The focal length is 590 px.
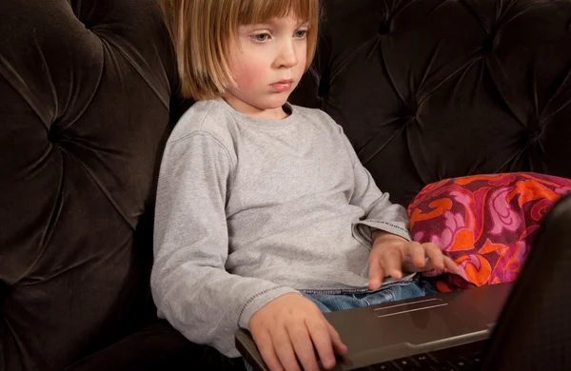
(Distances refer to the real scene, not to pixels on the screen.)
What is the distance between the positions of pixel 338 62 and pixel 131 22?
46cm

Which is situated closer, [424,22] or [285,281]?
[285,281]

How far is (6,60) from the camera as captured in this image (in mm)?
828

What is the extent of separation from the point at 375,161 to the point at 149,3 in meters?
0.56

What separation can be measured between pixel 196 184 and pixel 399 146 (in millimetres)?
534

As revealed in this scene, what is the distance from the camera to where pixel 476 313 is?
0.70 m

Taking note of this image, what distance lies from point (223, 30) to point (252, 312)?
497 mm

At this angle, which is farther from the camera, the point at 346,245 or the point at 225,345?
the point at 346,245

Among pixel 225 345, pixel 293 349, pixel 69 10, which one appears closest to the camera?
pixel 293 349

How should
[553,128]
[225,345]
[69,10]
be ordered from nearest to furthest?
[225,345], [69,10], [553,128]

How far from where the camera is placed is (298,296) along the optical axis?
27.6 inches

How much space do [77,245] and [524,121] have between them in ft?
2.97

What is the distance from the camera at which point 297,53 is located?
102 cm

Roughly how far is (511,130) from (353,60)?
14.3 inches

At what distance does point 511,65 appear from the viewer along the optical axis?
123cm

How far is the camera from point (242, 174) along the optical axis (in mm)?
978

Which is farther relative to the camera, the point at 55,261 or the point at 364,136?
the point at 364,136

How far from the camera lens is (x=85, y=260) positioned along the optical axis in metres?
0.88

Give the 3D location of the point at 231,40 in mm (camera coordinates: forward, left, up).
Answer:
(979, 89, 241)

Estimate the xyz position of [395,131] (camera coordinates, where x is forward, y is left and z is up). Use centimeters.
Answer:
(127, -24, 12)

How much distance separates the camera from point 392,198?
1.26m

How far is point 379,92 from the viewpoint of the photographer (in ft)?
4.17

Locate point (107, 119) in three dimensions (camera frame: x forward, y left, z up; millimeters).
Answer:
(927, 281, 104)
